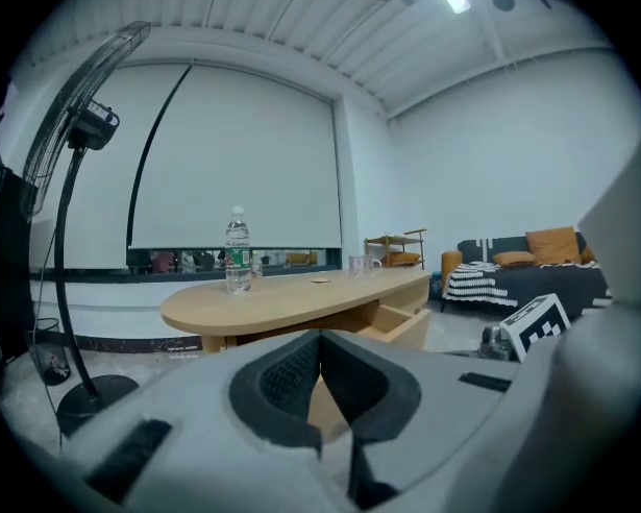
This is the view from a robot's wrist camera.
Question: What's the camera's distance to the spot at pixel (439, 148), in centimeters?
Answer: 153.0 cm

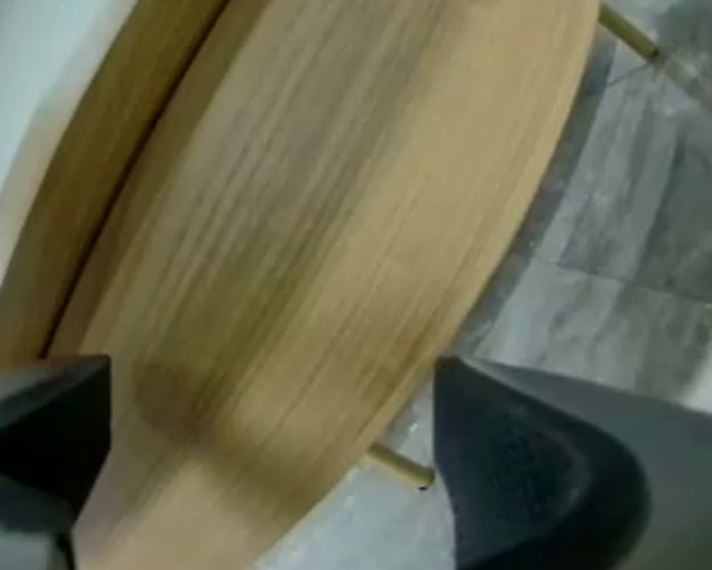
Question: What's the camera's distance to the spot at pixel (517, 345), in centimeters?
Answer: 56.0 cm

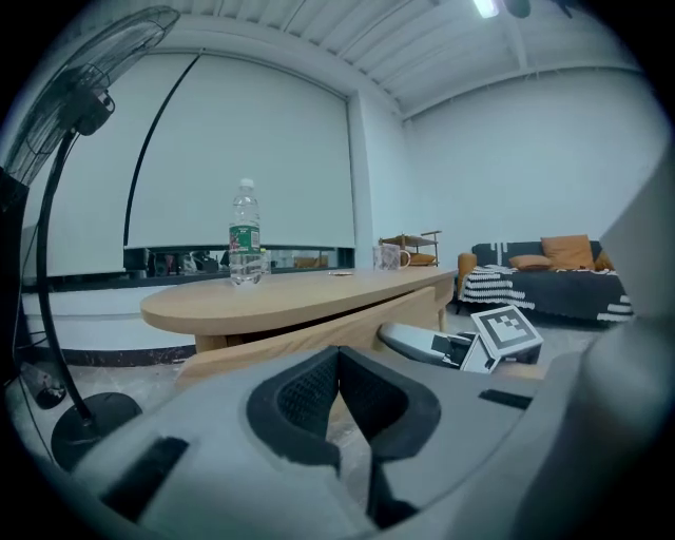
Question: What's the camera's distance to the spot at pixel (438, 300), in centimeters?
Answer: 45.0 cm

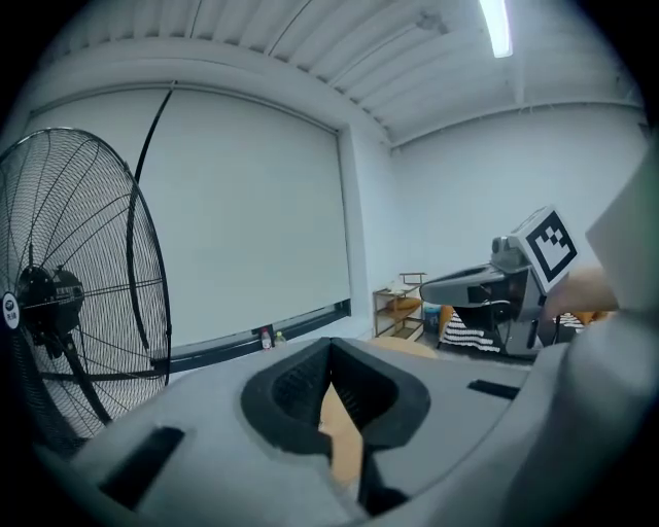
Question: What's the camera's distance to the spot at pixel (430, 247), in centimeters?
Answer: 191.6 cm

